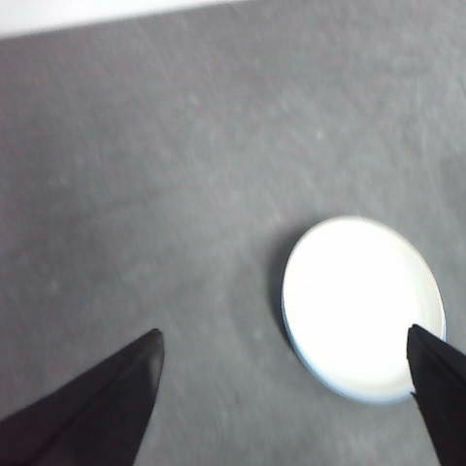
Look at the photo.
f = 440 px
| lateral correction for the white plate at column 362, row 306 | right |
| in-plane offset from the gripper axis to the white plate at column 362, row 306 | 8.9 centimeters to the right, 19.2 centimeters down |
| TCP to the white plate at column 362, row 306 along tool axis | 35.4 centimeters |
